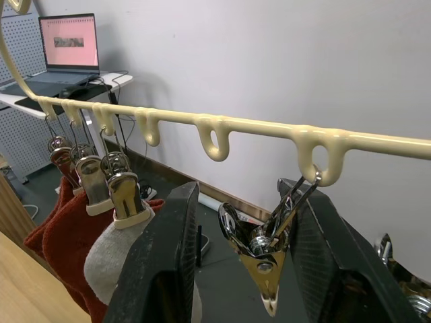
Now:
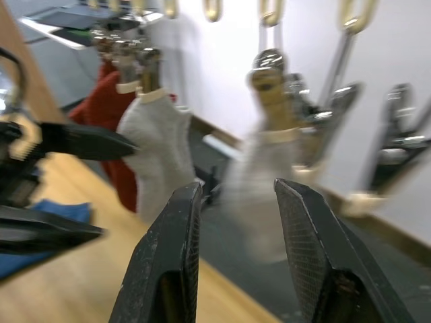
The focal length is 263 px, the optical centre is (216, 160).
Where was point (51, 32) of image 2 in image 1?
[16, 102]
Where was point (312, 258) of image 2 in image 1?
on the gripper
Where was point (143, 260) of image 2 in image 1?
on the gripper
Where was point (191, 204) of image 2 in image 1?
on the gripper
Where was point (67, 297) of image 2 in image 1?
out of view
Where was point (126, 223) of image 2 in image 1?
out of view
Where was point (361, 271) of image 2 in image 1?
on the gripper
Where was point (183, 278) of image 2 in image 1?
on the gripper
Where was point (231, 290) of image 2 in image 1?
out of view
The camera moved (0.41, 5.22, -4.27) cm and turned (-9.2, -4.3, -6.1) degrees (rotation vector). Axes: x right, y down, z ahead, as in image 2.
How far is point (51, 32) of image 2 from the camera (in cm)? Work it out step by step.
Match in image 1: (16, 102)
Lens distortion: small
With the camera's turn undone = (16, 102) rotated by (9.2, 4.3, 6.1) degrees = (45, 40)
Shift in y = 40 − 32 = 8 px, too small to triangulate
Depth ≈ 96.8 cm
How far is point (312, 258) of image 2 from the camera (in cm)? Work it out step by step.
Match in image 1: it moves with the camera, so can't triangulate
Depth ≈ 6.8 cm
